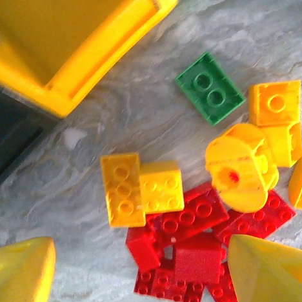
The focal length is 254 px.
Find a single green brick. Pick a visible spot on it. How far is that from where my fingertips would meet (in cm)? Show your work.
Where the fingertips would meet: at (140, 250), depth ≈ 9.3 cm
Single green brick: at (210, 87), depth ≈ 19.6 cm
Ahead = object depth − fingertip depth = 19.6 − 9.3 = 10.3 cm
Right of the fingertips ≈ 5.6 cm
Down from the fingertips ≈ -8.8 cm
Straight-line distance = √(ahead² + right² + down²) = √(10.3² + 5.6² + (-8.8)²) = 14.7 cm
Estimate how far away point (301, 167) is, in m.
0.21
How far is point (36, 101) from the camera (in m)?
0.17
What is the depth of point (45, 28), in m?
0.21
